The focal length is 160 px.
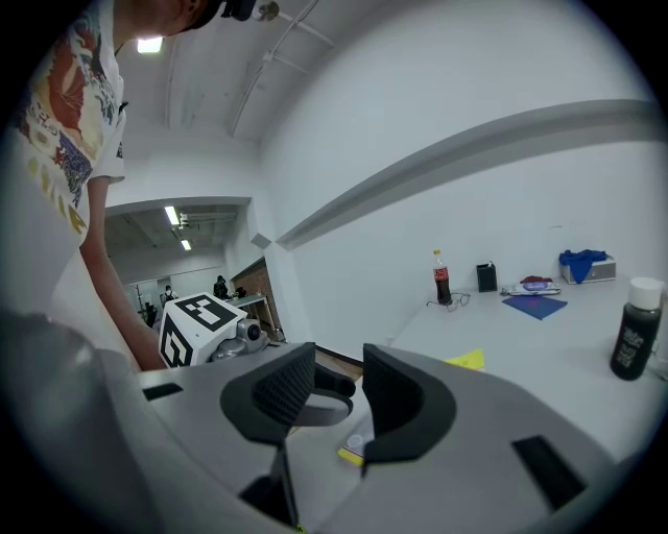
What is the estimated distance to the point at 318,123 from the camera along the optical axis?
3.436ft

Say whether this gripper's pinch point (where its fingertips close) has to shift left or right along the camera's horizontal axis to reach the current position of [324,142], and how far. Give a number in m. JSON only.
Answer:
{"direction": "left", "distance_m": 0.089}

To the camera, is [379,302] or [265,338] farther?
[379,302]

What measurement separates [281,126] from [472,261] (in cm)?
227.3

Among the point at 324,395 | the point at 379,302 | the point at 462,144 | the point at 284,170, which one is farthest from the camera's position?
the point at 284,170

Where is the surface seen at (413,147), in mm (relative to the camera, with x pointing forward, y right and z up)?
(635, 393, 612)

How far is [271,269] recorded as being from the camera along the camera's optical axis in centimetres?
205.0

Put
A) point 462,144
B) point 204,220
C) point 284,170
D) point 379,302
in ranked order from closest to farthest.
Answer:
point 462,144 < point 379,302 < point 284,170 < point 204,220

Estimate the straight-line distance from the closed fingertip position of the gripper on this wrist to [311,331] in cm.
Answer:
203.2

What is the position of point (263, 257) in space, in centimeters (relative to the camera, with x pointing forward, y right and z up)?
(257.0, -125.1, 19.4)

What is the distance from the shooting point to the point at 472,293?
62.2 cm

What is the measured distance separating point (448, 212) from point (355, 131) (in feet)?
2.554

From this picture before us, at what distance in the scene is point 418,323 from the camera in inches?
21.07

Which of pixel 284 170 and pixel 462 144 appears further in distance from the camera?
pixel 284 170

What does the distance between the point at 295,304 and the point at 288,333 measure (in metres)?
0.472

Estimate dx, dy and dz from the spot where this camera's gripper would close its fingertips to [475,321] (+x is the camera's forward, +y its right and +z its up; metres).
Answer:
(0.296, 0.463, -0.122)

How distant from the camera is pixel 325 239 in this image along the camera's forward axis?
1.460 meters

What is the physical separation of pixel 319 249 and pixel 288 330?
4.092 feet

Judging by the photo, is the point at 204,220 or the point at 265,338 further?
the point at 204,220

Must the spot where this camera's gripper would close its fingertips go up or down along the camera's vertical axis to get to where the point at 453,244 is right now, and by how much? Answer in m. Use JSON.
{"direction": "up", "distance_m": 0.181}

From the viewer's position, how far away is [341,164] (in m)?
0.978

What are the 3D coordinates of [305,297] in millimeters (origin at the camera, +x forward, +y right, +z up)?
(1902, -380, -364)

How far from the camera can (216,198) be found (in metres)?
1.599

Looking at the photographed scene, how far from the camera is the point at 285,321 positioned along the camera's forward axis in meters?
2.045

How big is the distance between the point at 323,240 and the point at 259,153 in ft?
6.063

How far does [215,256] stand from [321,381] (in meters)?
7.109

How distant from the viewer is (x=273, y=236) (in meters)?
1.904
